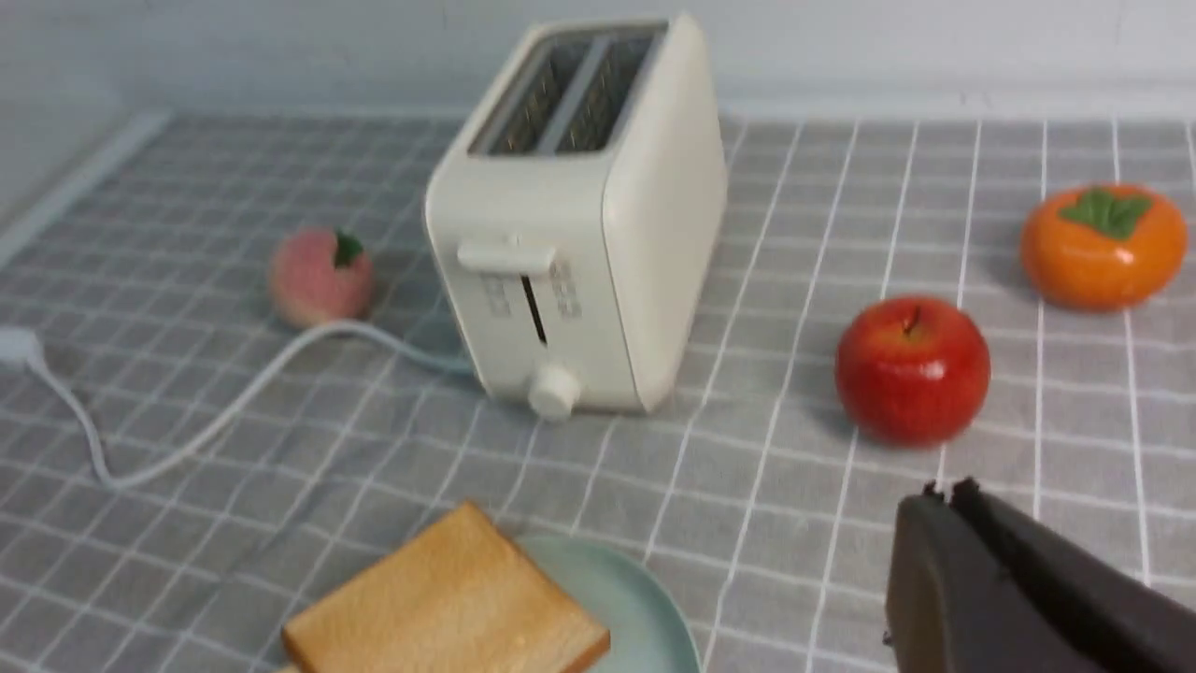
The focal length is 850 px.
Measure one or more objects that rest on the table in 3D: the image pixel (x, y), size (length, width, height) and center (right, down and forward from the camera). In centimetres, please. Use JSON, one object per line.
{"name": "red apple", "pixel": [914, 371], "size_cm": [7.6, 6.1, 7.3], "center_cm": [17.3, 2.8, 46.6]}

